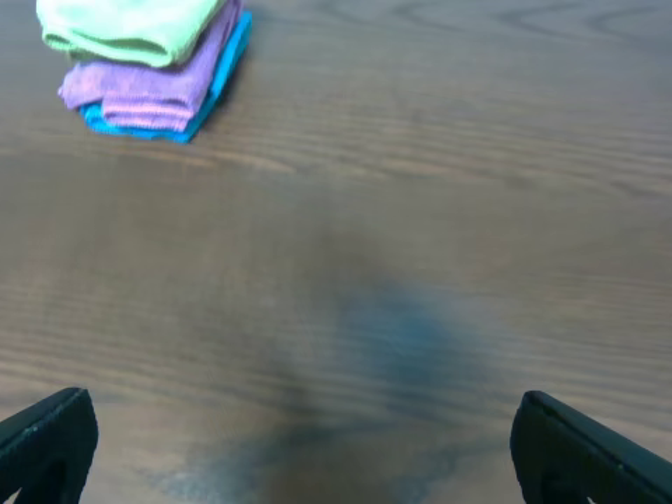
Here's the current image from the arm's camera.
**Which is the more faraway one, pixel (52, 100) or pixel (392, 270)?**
pixel (52, 100)

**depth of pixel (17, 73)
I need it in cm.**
about 40.3 cm

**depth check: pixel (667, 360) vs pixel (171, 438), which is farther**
pixel (667, 360)

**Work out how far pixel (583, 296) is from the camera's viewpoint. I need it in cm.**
about 30.1 cm

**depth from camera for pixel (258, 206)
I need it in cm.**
about 32.7 cm

